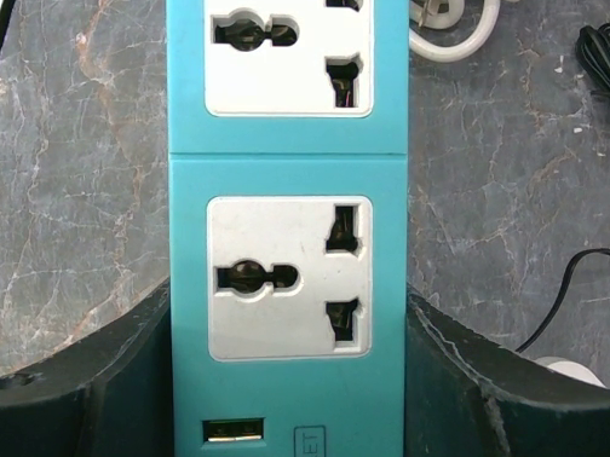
**What's the distance from my viewpoint to the teal power strip at (x=285, y=173) in m?**
0.105 metres

**So how far away from us is the spot at (x=149, y=288) in this picture in m?**
0.254 metres

**More than 0.069 metres between the camera and the spot at (x=395, y=278)? (Y/N)**
Y

**Is the spot at (x=109, y=446) nearer than 0.1 metres to the camera or not? (Y/N)**
Y

**How far into the scene is the spot at (x=424, y=345), counting from the camera in m?**
0.094 metres

**Tell me the distance from the camera to the spot at (x=344, y=93). Answer in m.**
0.108 metres

**is the spot at (x=178, y=63) closer than 0.05 metres to the camera
(Y/N)**
N

